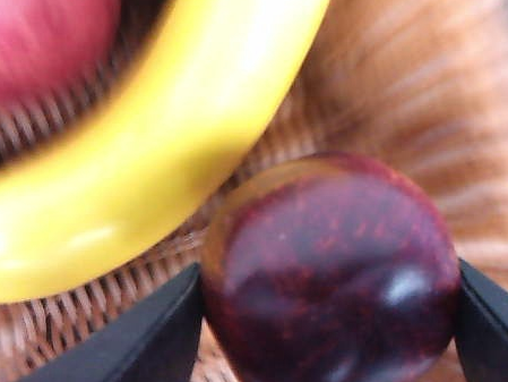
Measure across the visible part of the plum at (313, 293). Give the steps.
Real size: about 5.1 cm
Edges: (222, 352), (437, 214)
Size in pixels = sqrt((437 - 222)^2 + (352 - 214)^2) = 255 px
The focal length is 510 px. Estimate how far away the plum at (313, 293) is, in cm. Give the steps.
Depth = focal length * real size / size in pixels = 510 * 5.1 / 255 = 10.2 cm
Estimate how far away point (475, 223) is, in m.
0.163
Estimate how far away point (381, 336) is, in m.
0.094
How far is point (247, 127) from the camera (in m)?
0.149
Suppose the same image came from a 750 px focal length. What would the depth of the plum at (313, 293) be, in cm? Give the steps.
Depth = focal length * real size / size in pixels = 750 * 5.1 / 255 = 15.0 cm
